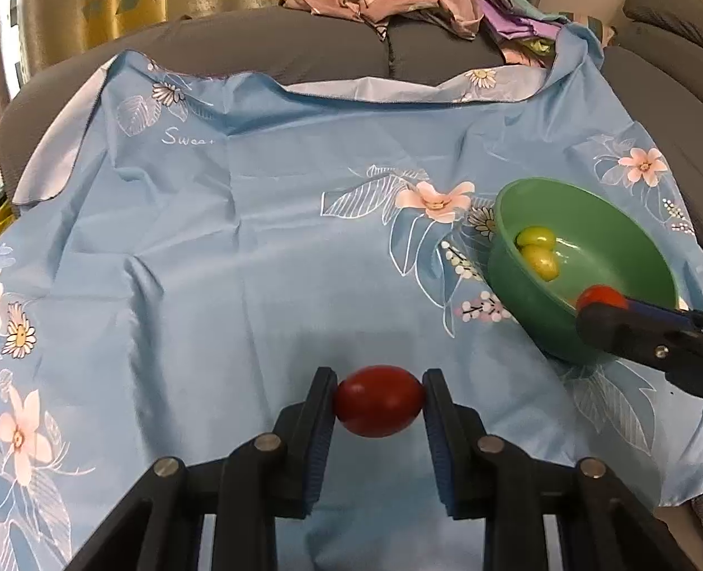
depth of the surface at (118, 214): 35.0 cm
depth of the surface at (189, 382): 23.5 cm
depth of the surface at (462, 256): 28.9 cm
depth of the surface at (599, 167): 54.0 cm
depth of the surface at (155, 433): 18.7 cm
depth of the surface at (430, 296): 30.1 cm
